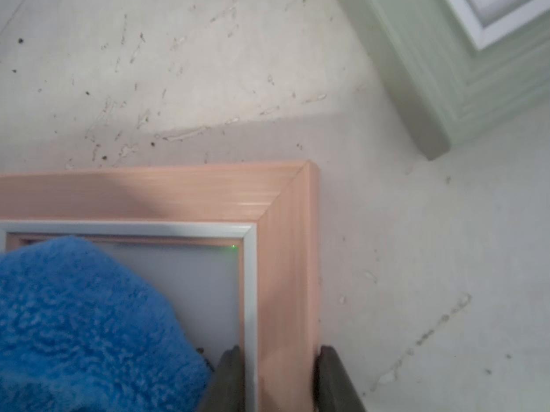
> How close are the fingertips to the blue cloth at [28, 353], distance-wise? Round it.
around 3 inches
